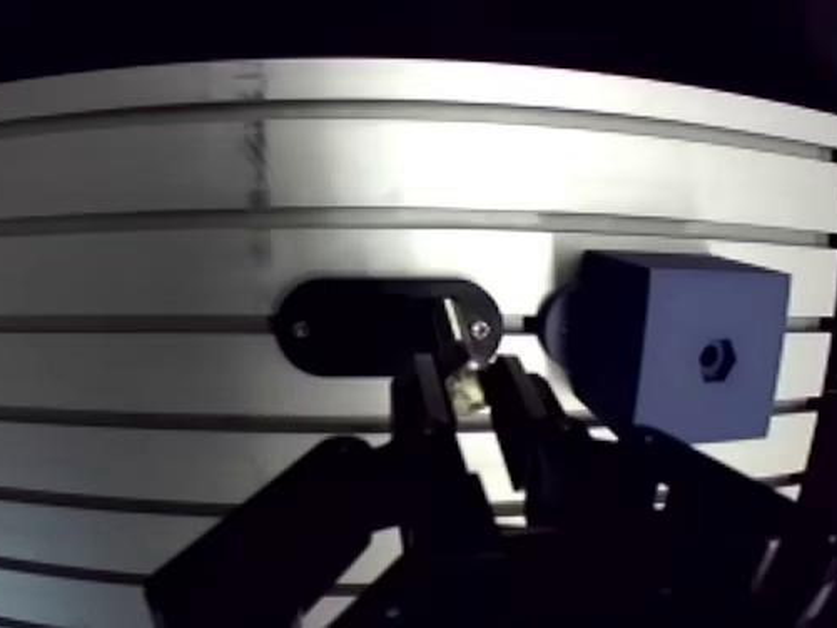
How much distance separates the camera from the blue block at <684, 343>? [m] No need to be exact. Reply in plain English.
0.23 m.

Compute the norm of the vector from the black oval plate at <376, 326> to the blue block at <684, 343>. [m] No need to be exact. Reply in plain English.
Looks like 0.13 m.

I want to know how far the black oval plate at <376, 326> is from the camera. [m] No need to be exact. Reply in plain English.
Estimated at 0.29 m.

How long does the black oval plate at <376, 326> measure from end to end? [m] No need to be exact. Reply in plain English.
Probably 0.11 m.

